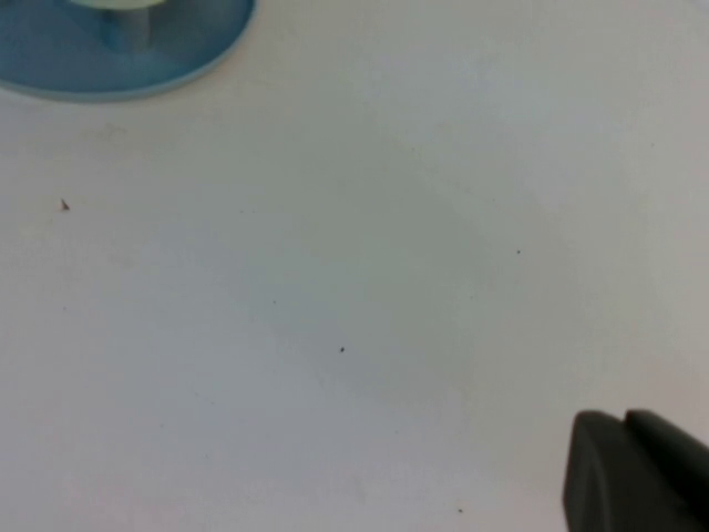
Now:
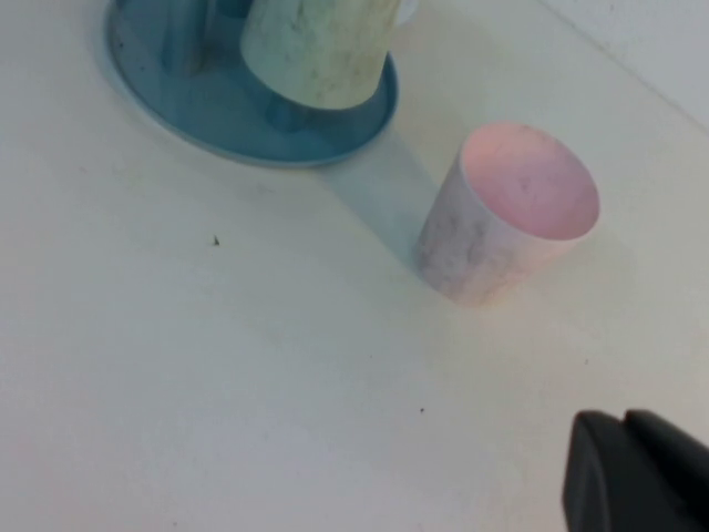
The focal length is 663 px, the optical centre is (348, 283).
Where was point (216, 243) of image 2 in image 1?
[65, 207]
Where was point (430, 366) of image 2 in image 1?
[352, 296]
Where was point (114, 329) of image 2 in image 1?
out of view
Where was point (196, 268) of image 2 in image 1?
[45, 243]
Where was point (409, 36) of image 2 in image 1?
out of view
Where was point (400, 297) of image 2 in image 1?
[305, 223]
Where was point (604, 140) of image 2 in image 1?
out of view
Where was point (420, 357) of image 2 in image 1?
[339, 288]
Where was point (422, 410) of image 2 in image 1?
[351, 349]
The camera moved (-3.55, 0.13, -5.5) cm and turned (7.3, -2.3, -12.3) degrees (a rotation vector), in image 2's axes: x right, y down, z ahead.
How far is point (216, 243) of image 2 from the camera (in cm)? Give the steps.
Same point in image 1: (65, 207)
Lens distortion: small
Without the rotation = (65, 207) rotated by (-7.3, 2.3, 12.3) degrees = (112, 238)
Shift in x = 112 − 216 = -104 px
Pixels from centre = 112 − 348 = -236 px
Depth = (focal length × move right − pixels from centre × move ahead) / shift = (663 × (-3.55) − (-236) × (-5.5)) / (-104) = (-2353.65 − 1298) / (-104) = -3651.65 / (-104) = 35.1 cm
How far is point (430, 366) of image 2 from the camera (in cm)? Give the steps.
Same point in image 1: (352, 296)
Lens distortion: small
Without the rotation = (352, 296) rotated by (-7.3, 2.3, 12.3) degrees = (367, 384)
Shift in x = 367 − 430 = -63 px
Pixels from centre = 367 − 348 = 19 px
Depth = (focal length × move right − pixels from centre × move ahead) / shift = (663 × (-3.55) − 19 × (-5.5)) / (-63) = (-2353.65 − (-104.5)) / (-63) = -2249.15 / (-63) = 35.7 cm
